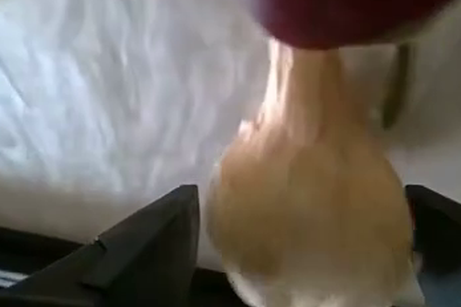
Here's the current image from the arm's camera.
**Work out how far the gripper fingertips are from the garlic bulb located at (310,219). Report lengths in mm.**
roughly 34 mm

